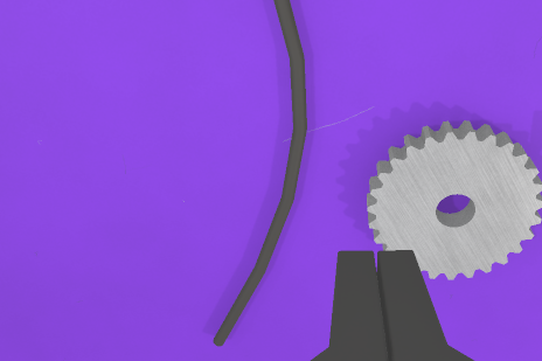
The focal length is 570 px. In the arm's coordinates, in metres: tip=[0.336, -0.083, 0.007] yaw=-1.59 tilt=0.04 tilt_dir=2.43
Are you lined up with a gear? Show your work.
Gear: at (447, 172)
Where the gripper would land: (363, 131)
Error right in the image ≈ 0.026 m
Error up in the image ≈ -0.009 m
Image right, in the arm's axes = (cos(yaw), sin(yaw)) = (cos(-1.59), sin(-1.59)) = (-0.019, -1.000)
Image up, in the arm's axes = (-sin(yaw), cos(yaw)) = (1.000, -0.019)
Move = error right × image right + error up × image up = 0.026 × (-0.019, -1.000) + (-0.009) × (1.000, -0.019) = (-0.009, -0.026) m
Target = tip + move = (0.336, -0.083) + (-0.009, -0.026) = (0.327, -0.109) m
Distance to move = √((-0.009)² + (-0.026)²) = 0.028 m
Lined up (within 0.02 m)? 0.028 ≥ 0.02, so no
